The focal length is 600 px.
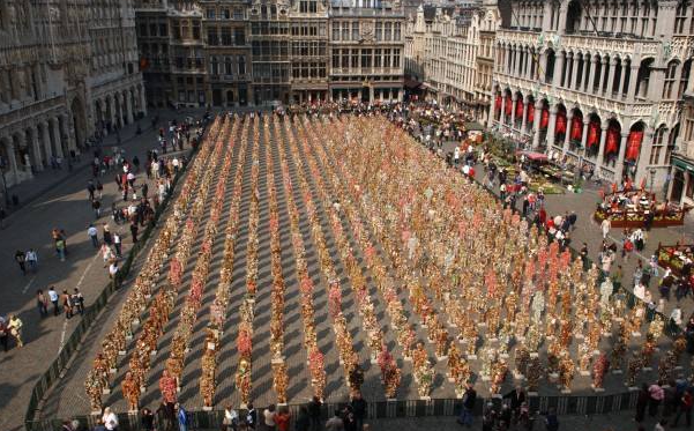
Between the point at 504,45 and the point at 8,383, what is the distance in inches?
2239

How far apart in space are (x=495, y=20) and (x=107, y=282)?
178 ft

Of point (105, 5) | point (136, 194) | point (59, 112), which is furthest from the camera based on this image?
point (105, 5)

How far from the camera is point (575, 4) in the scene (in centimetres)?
5274

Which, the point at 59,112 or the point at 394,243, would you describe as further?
the point at 59,112

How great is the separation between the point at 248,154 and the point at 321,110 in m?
23.1

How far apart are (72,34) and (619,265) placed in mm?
53082

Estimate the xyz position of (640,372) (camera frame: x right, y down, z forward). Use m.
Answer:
(10.76, 5.76, 21.88)

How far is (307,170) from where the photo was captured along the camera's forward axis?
160 ft

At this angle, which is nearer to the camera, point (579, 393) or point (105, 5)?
point (579, 393)

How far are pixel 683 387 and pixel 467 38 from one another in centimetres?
6227

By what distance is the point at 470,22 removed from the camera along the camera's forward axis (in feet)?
247

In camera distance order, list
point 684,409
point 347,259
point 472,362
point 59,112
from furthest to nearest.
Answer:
point 59,112, point 347,259, point 472,362, point 684,409

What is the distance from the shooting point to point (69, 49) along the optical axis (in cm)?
5672

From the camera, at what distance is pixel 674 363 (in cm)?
2051

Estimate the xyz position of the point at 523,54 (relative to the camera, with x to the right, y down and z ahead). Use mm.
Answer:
(17765, -16139, 59915)

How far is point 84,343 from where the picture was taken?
929 inches

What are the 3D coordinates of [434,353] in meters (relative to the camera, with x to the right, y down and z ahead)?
(3.39, 5.31, 23.10)

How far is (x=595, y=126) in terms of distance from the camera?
49123 millimetres

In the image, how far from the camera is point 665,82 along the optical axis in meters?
43.4

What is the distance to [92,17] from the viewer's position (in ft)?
212

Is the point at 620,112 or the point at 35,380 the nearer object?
the point at 35,380

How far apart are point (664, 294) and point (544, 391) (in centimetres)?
1047
